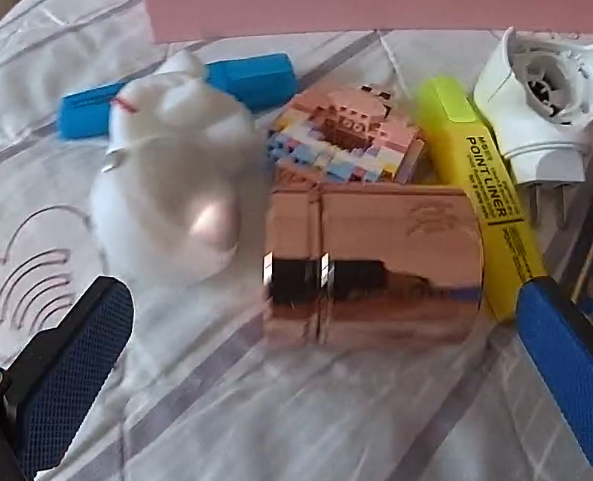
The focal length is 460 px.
Which has the lower depth value, the white plush toy at (174, 172) or the blue rectangular case at (263, 80)? white plush toy
Which of these two is further from the camera: the yellow highlighter at (483, 179), the rose-gold metallic cylinder at (374, 262)? yellow highlighter
From where this photo was taken, how far away is the pink-and-pastel brick model at (343, 134) (cm)? 15.1
How far off is point (51, 280) from whoever took this picture (cm)? 14.1
Say whether point (101, 344) is located less than 6.1 centimeters from the camera that shot this. Yes or no? no
i need the depth for point (21, 260)
Give it in cm. 14.4
